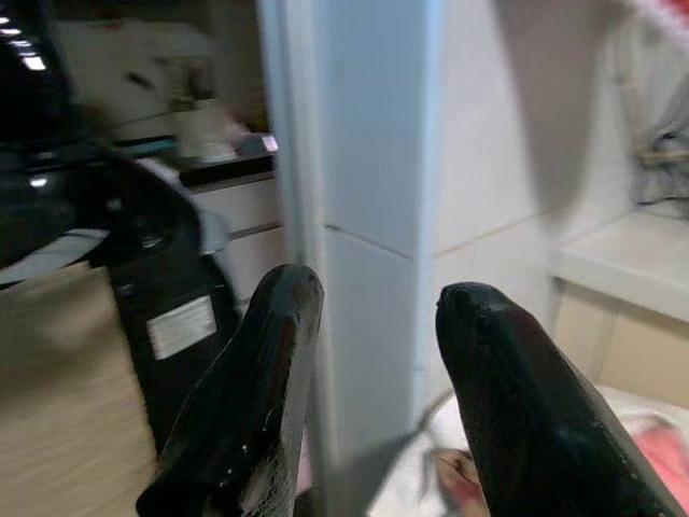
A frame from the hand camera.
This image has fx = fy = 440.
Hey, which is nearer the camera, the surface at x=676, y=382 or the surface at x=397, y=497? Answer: the surface at x=397, y=497
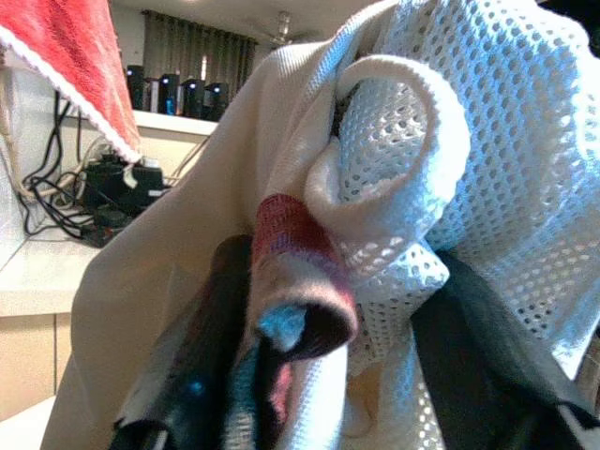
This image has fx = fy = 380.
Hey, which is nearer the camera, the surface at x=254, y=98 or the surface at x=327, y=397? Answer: the surface at x=327, y=397
